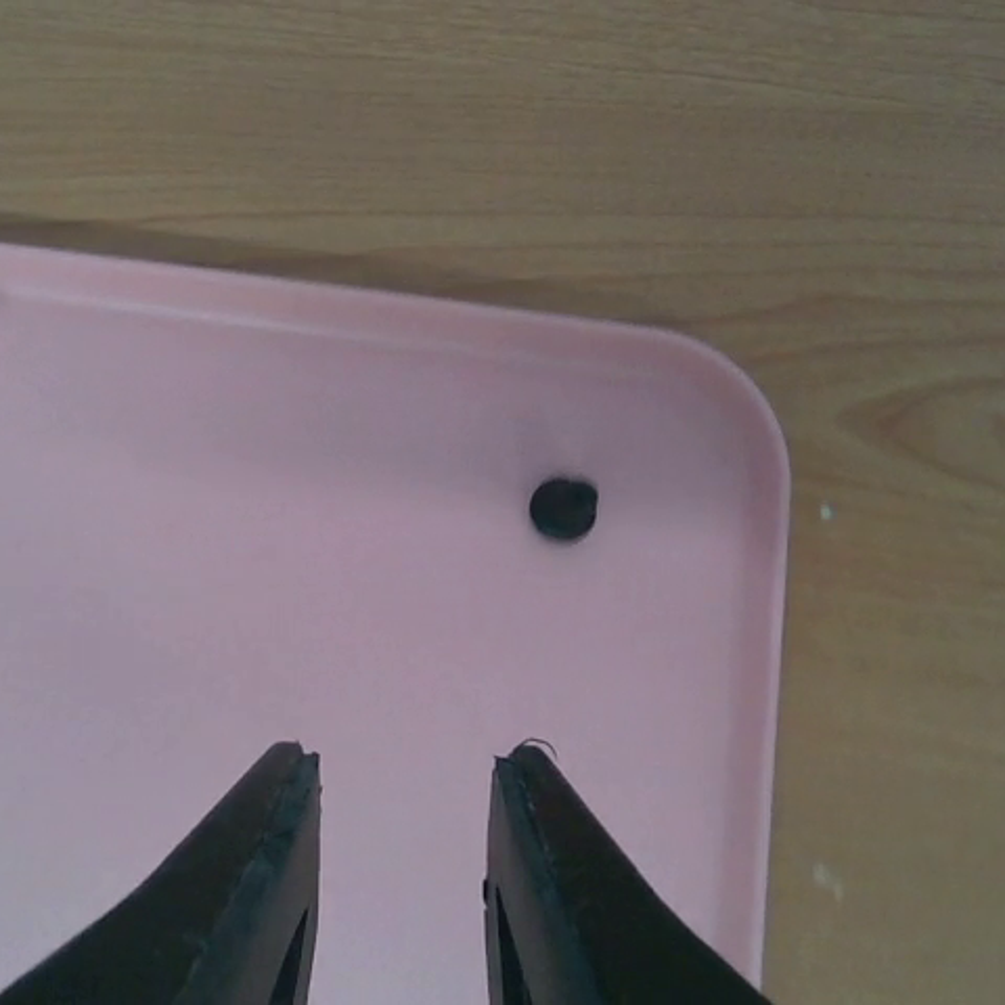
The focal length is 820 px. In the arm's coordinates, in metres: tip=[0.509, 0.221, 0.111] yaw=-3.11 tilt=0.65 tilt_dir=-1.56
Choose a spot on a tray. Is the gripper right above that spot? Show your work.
Tray: at (214, 522)
Spot straight below the gripper: (409, 729)
Gap right in the picture ≈ -0.047 m
Gap up in the picture ≈ 0.047 m
Picture right, in the arm's axes = (cos(yaw), sin(yaw)) = (cos(-3.11), sin(-3.11)) = (-1.000, -0.032)
Picture up, in the arm's axes = (-sin(yaw), cos(yaw)) = (0.032, -1.000)
Move = gap right * picture right + gap up * picture up = -0.047 * (-1.000, -0.032) + 0.047 * (0.032, -1.000) = (0.049, -0.045) m
New position = tip + move = (0.509, 0.221) + (0.049, -0.045) = (0.558, 0.176) m
Length of the move = sqrt(0.049^2 + (-0.045)^2) = 0.067 m
Lined up (within 0.02 m)? 0.067 >= 0.02, so no
